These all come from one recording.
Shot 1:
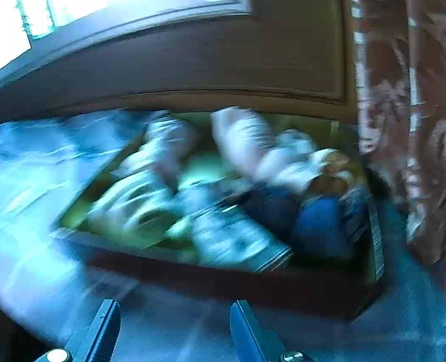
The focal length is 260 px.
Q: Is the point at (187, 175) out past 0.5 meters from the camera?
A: No.
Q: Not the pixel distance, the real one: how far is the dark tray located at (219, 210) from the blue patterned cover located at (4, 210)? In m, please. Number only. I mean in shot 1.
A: 0.400
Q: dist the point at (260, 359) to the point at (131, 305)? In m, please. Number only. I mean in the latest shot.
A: 0.183
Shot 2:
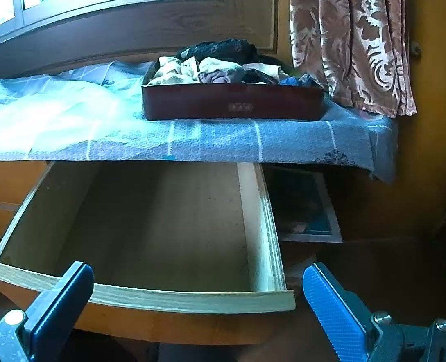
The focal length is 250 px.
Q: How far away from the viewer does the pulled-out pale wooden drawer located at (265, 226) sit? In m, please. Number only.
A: 0.257
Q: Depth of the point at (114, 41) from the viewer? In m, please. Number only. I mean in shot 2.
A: 0.612
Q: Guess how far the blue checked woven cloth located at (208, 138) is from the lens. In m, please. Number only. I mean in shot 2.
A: 0.297
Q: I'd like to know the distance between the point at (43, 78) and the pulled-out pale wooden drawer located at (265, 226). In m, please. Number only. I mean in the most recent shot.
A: 0.759
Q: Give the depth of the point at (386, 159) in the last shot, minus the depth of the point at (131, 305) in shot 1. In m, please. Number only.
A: 0.156
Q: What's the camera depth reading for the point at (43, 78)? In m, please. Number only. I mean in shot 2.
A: 0.576
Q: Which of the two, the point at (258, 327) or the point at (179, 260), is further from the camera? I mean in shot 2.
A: point at (179, 260)
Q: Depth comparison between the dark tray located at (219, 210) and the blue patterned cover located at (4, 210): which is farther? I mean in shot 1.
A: blue patterned cover
